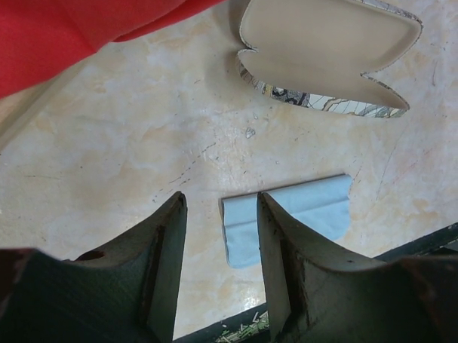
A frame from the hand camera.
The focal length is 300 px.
> How far left/right must the TCP travel to sit in line with the light-blue cloth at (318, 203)? Answer in centimeters. A rough figure will do.
9 centimeters right
> How far forward, along the gripper's axis, is the light-blue cloth from the tips of the jaws? Answer in centimeters. A rough figure will do.
7 centimeters
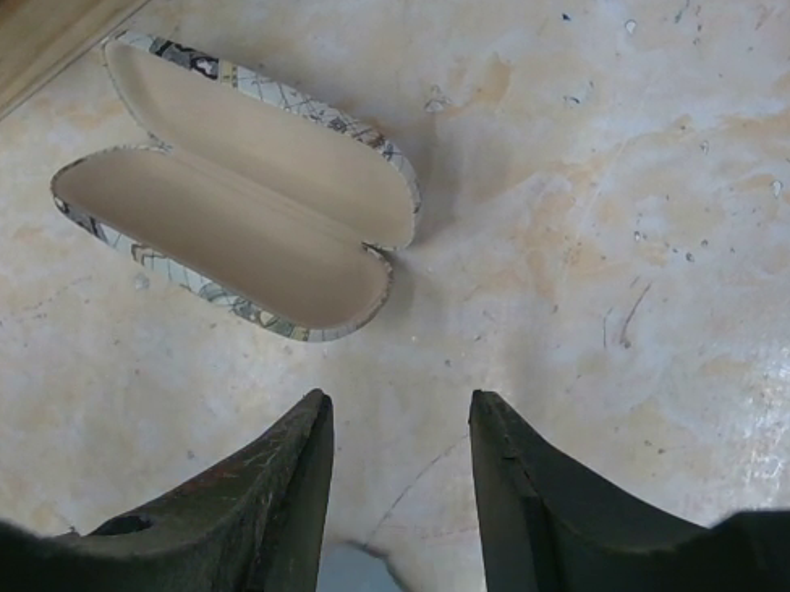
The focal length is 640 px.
> How far left/right must the TCP travel to sit in line with the patterned case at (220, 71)? Answer in centimeters. A rough figure will do.
7 centimeters left
> How far forward, along the gripper's axis, is the patterned case from the tips of the jaws? Answer in centimeters. A rough figure will do.
15 centimeters
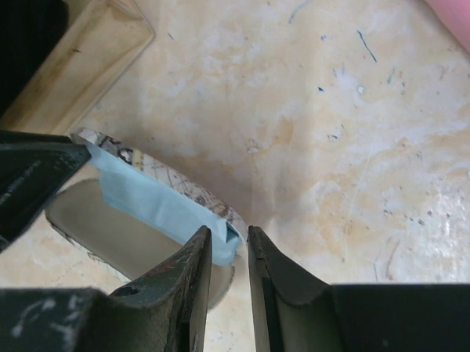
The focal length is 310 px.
> How far left/right must the TCP travel to sit in line with the light-blue cloth at (131, 192)? Answer in centimeters. A rough figure will do.
8 centimeters left
> How far forward, along the gripper's axis, is the light-blue cloth at (131, 192) from the tips of the jaws? Answer in centimeters. A rough figure will do.
8 centimeters
